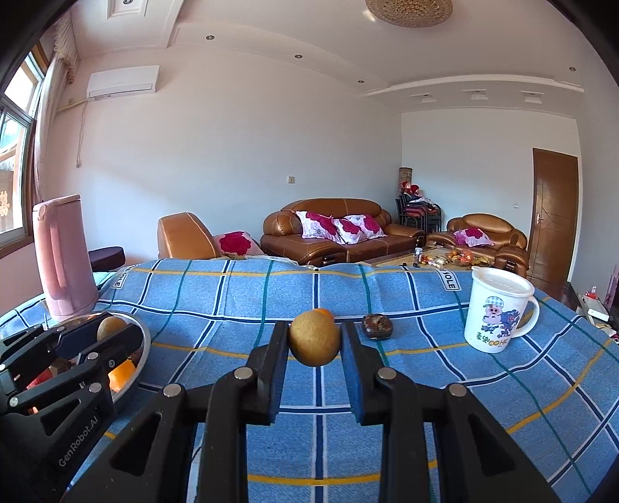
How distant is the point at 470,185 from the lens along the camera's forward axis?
3.171m

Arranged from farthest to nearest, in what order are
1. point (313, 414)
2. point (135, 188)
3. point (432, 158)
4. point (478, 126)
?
point (432, 158) → point (478, 126) → point (135, 188) → point (313, 414)

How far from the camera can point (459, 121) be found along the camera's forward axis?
9.927ft

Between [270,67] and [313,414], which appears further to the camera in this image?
[270,67]

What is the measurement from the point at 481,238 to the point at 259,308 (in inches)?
128.19

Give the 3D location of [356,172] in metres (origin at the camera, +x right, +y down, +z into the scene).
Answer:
(0.694, -1.458, 3.454)

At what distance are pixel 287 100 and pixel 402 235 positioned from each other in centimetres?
238.3

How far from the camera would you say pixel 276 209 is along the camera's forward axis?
2790mm

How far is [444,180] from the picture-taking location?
11.586 ft

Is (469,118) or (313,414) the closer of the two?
(313,414)

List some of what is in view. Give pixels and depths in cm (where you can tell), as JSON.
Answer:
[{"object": "orange", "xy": [325, 311]}, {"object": "white cartoon mug", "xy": [497, 315], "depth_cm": 22.2}]

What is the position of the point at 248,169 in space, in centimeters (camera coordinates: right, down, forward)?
(-71.8, -109.2, 245.9)

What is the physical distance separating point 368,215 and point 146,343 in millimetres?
3305

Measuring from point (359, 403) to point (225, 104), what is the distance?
113.59 inches

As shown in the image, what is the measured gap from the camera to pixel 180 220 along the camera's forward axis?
1.282 m

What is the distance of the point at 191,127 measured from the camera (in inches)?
75.95

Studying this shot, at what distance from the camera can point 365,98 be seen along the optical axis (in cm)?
322.6

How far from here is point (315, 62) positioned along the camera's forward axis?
233.5cm
